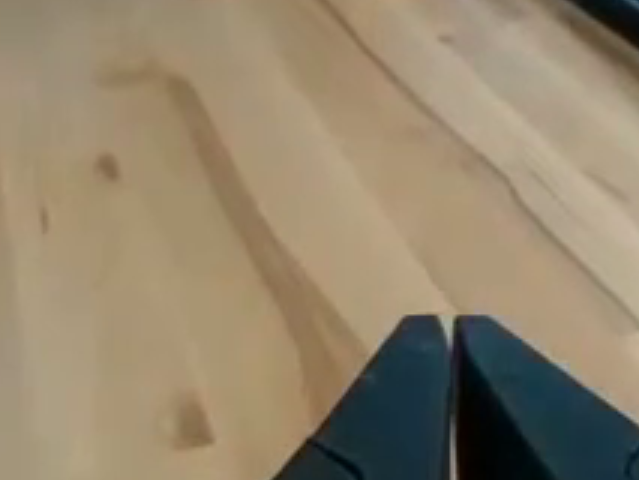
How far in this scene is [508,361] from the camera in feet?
0.30

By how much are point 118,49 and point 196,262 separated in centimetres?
17.8

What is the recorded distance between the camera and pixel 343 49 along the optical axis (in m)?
0.48

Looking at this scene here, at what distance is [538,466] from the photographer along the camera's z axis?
7.2cm

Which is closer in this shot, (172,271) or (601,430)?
(601,430)

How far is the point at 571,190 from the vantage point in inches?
14.94

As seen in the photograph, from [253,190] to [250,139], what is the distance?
0.04 metres

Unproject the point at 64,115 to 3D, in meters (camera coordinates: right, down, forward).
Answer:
(-0.108, -0.053, 0.421)

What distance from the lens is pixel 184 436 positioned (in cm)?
27.5

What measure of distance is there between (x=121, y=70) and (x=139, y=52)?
2.0cm

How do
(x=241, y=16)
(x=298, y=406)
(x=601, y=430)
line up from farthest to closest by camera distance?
(x=241, y=16), (x=298, y=406), (x=601, y=430)

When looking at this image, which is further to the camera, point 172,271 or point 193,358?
point 172,271

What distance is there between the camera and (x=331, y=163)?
39.3 centimetres

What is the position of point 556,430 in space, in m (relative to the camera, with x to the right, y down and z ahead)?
(0.019, 0.015, 0.076)

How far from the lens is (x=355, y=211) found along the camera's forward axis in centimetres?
36.5

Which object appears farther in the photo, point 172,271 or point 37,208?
point 37,208

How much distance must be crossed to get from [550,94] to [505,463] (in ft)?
1.27

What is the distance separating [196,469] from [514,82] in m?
0.27

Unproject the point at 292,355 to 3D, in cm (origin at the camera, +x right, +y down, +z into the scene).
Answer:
(-0.8, 3.5, 30.1)

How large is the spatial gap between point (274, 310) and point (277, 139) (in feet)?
0.36

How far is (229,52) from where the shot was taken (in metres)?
0.48

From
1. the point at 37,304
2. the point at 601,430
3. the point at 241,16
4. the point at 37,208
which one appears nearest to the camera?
the point at 601,430

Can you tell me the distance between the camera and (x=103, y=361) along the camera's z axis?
0.978 ft
